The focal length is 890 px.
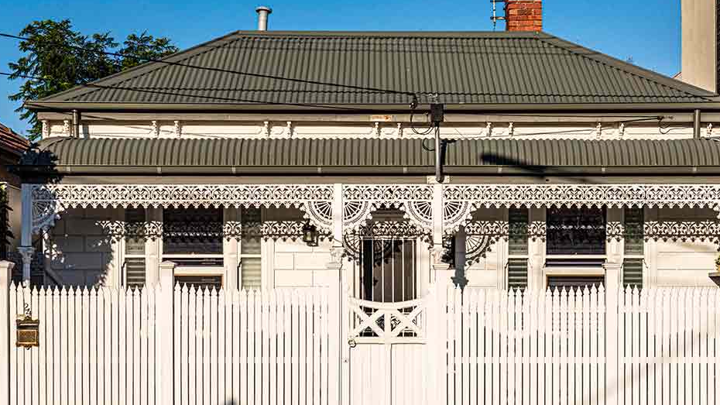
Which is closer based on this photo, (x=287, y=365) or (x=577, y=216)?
(x=287, y=365)

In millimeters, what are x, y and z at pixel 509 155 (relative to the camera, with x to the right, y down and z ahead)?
(2128, -671, 12558)

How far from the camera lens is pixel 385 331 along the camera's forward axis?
385 inches

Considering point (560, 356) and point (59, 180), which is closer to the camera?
point (560, 356)

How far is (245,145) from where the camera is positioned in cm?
1286

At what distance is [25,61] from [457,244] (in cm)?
2467

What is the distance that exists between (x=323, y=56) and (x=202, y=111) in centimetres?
329

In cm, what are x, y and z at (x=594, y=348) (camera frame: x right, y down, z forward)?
(255, 159, 962)

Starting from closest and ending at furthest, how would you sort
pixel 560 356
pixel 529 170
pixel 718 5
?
pixel 560 356 < pixel 529 170 < pixel 718 5

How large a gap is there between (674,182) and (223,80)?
7429 millimetres

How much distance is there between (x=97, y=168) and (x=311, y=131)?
3405mm

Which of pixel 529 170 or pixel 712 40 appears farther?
pixel 712 40

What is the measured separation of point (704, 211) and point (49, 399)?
31.7 feet

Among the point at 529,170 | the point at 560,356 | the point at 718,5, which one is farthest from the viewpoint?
the point at 718,5

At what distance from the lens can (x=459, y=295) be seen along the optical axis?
972cm

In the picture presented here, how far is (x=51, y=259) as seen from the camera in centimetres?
1361

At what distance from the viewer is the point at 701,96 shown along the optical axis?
13.9m

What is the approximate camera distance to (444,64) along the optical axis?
15832 mm

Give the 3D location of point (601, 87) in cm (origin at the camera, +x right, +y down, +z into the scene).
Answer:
(400, -190, 1456)

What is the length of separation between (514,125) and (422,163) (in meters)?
2.29

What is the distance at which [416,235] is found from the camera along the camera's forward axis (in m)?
13.6

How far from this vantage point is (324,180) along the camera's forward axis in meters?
12.2

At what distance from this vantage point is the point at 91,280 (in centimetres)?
1368
